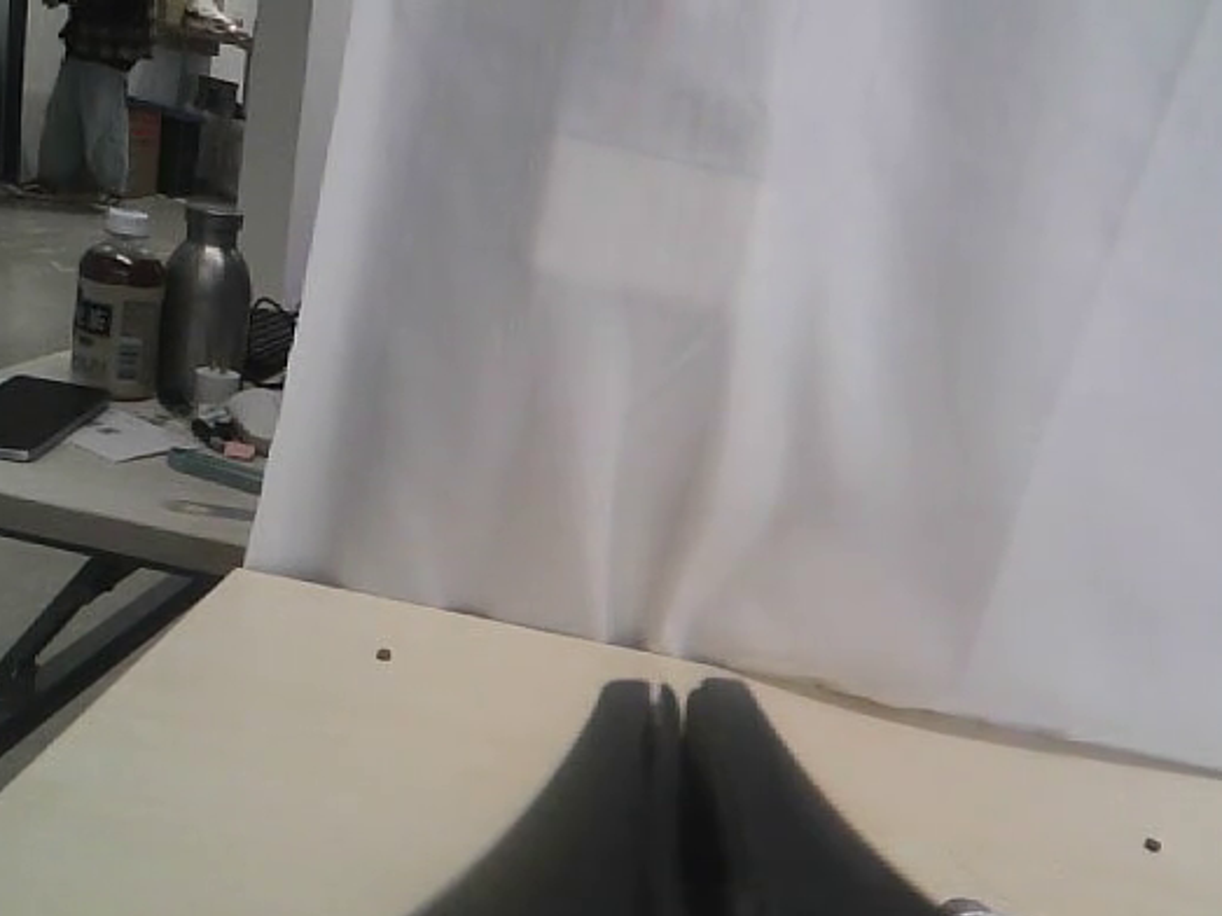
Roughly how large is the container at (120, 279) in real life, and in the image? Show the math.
Actual size ~ 16.4 cm
Edge pixels: (111, 393), (128, 209)
Size in the image = sqrt((128 - 111)**2 + (393 - 209)**2) = 185 px
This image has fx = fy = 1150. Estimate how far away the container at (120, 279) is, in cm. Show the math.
Distance from the camera = focal length * actual size / size in the image = 1150 * 16.4 / 185 = 101.9 cm
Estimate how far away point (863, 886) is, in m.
0.08
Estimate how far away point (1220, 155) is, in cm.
64.4
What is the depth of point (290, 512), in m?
0.72
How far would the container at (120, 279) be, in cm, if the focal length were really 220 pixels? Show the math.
Distance from the camera = focal length * actual size / size in the image = 220 * 16.4 / 185 = 19.5 cm
